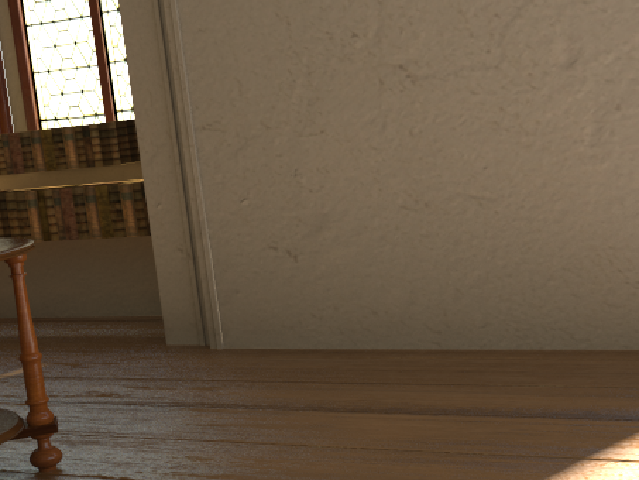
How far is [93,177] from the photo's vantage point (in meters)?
9.41

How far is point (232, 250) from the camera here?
7.55 m

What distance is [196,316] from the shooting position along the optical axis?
7.88 metres

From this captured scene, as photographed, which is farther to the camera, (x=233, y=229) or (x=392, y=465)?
(x=233, y=229)

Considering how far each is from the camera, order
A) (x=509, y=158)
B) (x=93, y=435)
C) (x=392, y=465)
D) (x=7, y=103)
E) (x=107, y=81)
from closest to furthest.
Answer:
(x=392, y=465) < (x=93, y=435) < (x=509, y=158) < (x=107, y=81) < (x=7, y=103)

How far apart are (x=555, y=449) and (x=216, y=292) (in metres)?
3.31

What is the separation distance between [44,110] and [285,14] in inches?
122

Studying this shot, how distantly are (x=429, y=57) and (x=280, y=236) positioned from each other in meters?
1.44

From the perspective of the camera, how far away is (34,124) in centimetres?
954

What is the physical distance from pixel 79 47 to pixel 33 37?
0.46m

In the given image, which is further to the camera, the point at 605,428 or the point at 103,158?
the point at 103,158

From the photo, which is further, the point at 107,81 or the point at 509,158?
the point at 107,81

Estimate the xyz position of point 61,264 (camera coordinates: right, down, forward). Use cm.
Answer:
(-195, 19, 973)

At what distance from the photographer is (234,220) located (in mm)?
7503

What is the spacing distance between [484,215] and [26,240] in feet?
7.92

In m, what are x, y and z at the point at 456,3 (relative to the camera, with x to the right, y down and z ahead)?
(0.71, -1.23, 6.49)

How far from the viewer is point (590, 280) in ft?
20.7

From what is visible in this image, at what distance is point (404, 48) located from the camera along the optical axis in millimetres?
6700

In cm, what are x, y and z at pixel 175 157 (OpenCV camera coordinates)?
(-87, -50, 777)

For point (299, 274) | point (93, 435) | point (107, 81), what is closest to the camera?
point (93, 435)

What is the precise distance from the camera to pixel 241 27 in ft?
23.8

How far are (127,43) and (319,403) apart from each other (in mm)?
2948

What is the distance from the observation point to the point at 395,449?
5072 millimetres
